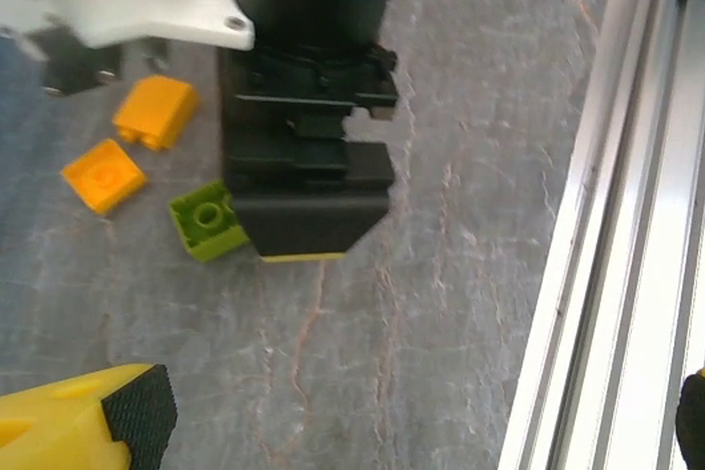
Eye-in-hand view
- Determine if the end effector, advanced 30 centimeters along its pointing direction, would still be short of the orange legos.
- No
- Is the orange legos positioned to the left or right of the gripper in this frame?
- Left
- Approach-axis distance from fingertips to the aluminium base rail, please. Measure in centimetres.
- 20.3 centimeters
- How big is the sideways gap from the hand to the aluminium base rail, and which way? Measure in centimetres.
- Right: 13.9 centimeters
